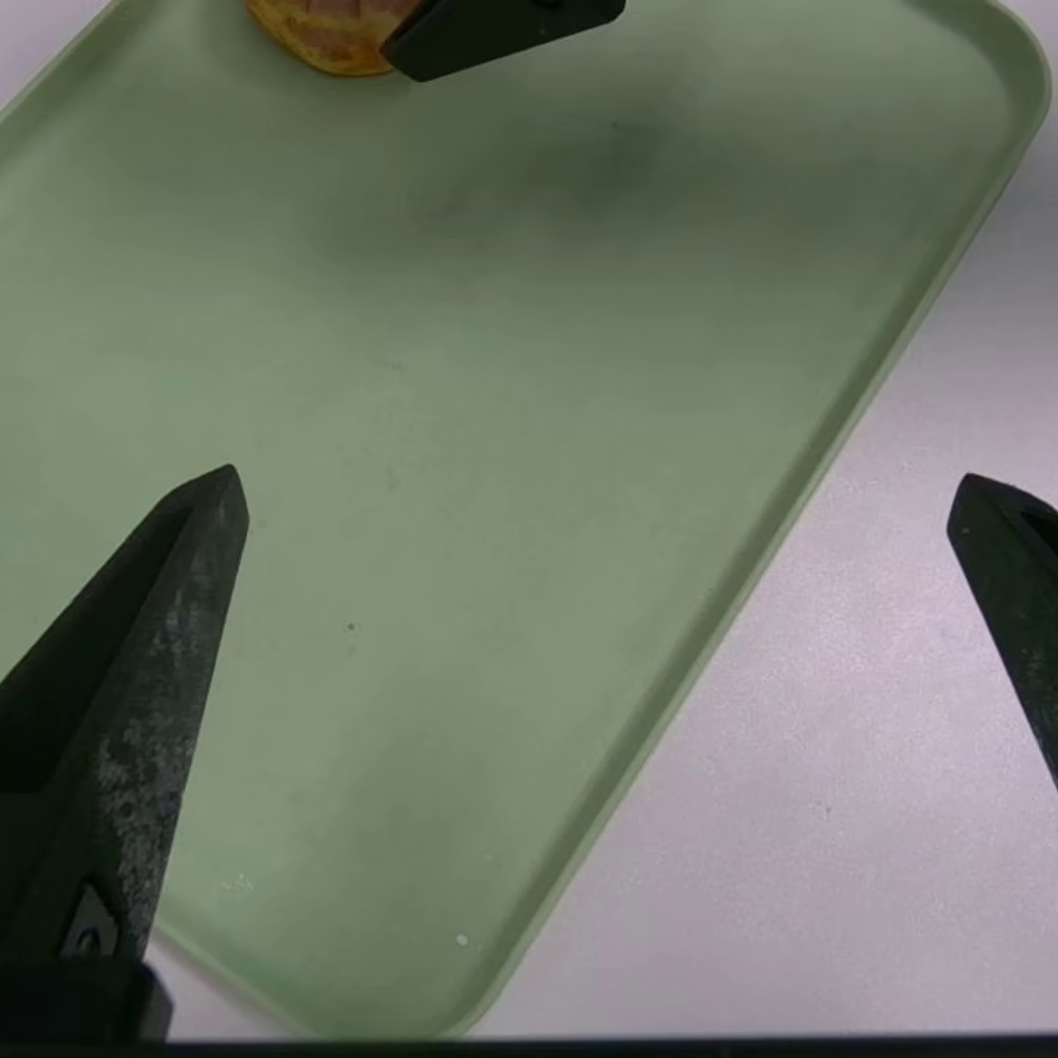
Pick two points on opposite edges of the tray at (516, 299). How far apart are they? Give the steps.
True size ≈ 26.9 cm
Edges: (4, 114), (748, 582)
Size in pixels = √((748 - 4)² + (582 - 114)²) = 879 px
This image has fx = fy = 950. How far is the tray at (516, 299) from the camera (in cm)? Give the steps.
Depth = focal length × true size / size in pixels = 950 × 26.9 / 879 = 29.1 cm
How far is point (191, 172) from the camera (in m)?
0.298
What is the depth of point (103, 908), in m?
0.079
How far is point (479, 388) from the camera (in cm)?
28.4
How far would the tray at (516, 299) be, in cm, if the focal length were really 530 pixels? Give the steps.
Depth = focal length × true size / size in pixels = 530 × 26.9 / 879 = 16.2 cm
